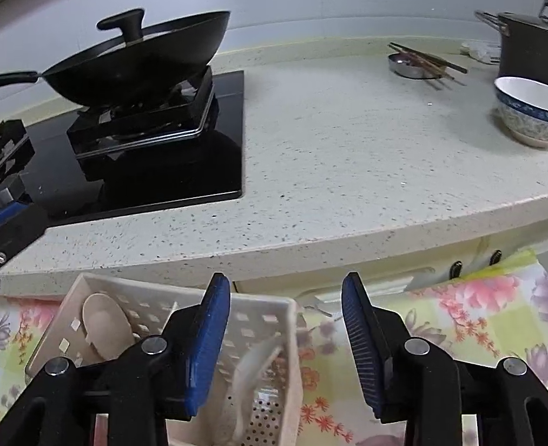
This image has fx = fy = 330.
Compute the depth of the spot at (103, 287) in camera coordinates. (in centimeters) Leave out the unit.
20.0

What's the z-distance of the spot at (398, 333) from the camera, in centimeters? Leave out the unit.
8.2

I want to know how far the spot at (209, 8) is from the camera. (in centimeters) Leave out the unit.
63.5

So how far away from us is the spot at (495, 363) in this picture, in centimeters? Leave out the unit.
24.5

